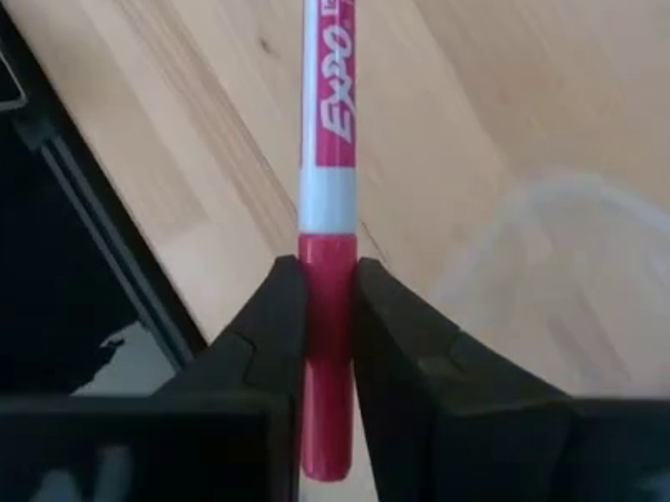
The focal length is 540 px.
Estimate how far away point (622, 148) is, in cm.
19.9
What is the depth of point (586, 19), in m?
0.194
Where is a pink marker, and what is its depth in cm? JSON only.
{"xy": [326, 155], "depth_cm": 10.0}
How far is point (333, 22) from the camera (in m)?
0.101
